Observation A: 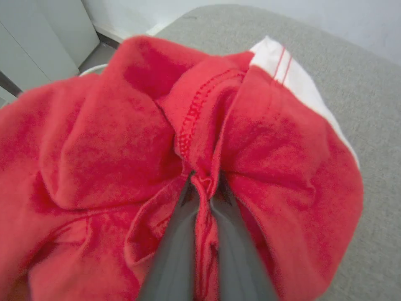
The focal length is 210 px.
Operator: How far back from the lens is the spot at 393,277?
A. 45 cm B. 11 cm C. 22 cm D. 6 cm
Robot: B
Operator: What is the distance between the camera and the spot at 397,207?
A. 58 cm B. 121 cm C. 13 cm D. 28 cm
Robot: C
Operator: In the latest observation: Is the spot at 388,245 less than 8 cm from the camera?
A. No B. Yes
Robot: A
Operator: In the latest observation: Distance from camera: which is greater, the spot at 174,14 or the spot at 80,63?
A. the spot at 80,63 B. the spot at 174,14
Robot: A
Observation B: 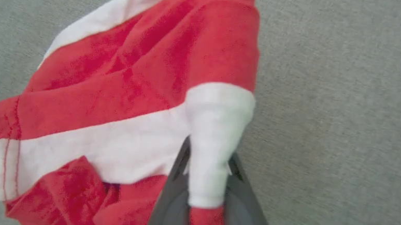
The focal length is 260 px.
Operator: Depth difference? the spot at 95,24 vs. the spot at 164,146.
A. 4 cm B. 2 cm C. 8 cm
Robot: B
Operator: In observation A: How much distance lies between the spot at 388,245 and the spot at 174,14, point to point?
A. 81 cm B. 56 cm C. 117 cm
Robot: B
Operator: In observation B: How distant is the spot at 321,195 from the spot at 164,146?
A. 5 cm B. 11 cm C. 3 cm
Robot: B
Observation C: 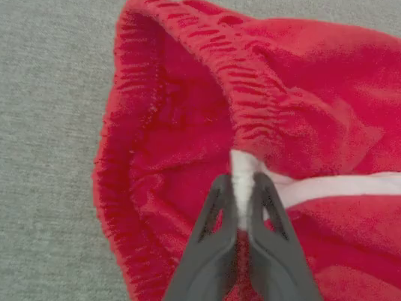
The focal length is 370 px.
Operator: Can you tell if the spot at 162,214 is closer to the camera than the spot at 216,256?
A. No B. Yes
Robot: A
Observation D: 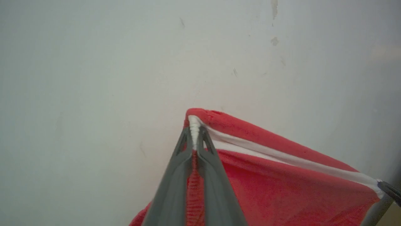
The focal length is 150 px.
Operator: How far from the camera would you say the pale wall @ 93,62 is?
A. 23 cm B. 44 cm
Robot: A
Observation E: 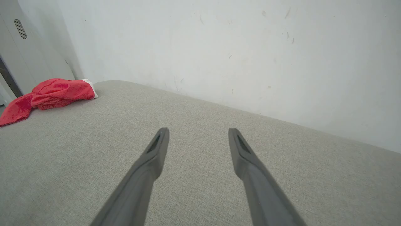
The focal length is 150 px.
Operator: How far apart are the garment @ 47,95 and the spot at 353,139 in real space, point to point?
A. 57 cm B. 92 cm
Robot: B
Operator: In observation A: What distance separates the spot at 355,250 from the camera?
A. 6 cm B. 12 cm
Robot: B
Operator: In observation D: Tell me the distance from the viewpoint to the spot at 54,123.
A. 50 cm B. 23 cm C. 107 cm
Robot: B
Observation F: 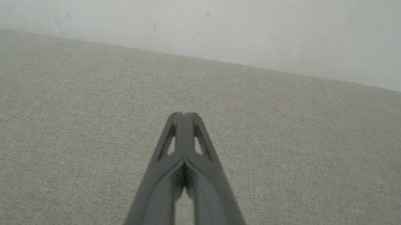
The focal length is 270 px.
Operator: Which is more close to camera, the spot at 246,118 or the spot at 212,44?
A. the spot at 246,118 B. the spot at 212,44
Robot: A
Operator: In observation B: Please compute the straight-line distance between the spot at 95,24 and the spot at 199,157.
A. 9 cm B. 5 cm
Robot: A
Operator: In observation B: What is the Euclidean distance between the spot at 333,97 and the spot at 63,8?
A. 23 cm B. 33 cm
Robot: A
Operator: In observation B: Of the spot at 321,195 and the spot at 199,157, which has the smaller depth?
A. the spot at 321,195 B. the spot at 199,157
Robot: B
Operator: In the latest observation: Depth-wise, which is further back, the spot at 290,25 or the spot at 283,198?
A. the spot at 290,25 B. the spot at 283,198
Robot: A
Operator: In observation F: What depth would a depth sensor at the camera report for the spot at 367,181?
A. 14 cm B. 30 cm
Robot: B
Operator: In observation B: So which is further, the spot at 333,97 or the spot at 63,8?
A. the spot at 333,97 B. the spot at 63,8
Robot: B
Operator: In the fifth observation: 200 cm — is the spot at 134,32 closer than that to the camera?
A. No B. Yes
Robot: B
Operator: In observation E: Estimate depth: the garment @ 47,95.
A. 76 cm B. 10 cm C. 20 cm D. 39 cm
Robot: D
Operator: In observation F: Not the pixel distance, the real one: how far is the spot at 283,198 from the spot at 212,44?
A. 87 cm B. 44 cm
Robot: B
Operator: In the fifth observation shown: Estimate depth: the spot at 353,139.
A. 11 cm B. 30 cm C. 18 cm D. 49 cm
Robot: D
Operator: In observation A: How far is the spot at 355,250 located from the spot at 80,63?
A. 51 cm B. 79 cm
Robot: B
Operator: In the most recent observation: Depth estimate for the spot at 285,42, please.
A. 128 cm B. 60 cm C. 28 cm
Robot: B
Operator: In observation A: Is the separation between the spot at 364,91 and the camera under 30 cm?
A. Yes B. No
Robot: A
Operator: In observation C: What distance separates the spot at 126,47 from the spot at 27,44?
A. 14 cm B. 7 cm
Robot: B
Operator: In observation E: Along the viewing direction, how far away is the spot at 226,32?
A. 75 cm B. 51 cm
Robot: B
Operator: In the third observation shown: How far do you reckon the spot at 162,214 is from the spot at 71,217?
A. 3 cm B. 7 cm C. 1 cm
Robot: A
